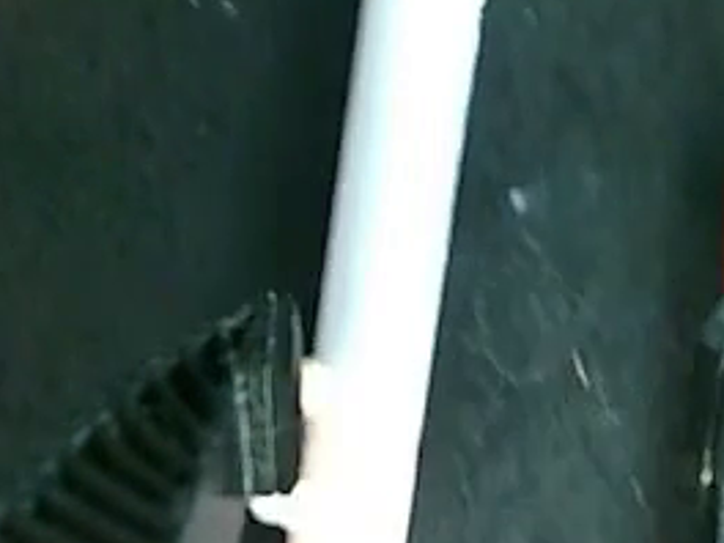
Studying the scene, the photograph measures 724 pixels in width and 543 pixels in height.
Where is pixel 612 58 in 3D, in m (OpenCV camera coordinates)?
(0.033, -0.028, 0.163)

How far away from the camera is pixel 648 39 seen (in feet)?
0.54

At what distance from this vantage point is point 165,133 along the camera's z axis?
0.15 metres

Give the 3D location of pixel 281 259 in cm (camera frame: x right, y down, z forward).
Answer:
(-1.0, -0.2, 15.6)

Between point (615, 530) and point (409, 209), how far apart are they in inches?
2.21

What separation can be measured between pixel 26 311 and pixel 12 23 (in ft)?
0.11

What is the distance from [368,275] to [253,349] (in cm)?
2.5

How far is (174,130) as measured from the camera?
0.15 meters

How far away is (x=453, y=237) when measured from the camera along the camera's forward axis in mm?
160

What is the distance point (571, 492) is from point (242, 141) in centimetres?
6.4

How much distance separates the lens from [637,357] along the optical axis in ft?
0.55

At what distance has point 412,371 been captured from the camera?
0.15 metres

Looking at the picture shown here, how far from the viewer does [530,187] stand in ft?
0.53

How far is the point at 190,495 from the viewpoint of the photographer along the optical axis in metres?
0.10

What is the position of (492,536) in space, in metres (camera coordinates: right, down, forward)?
(0.017, 0.034, 0.166)

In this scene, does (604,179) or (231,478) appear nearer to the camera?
(231,478)

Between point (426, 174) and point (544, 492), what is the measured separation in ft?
0.16

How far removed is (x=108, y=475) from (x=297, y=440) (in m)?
0.04

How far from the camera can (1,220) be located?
0.480ft
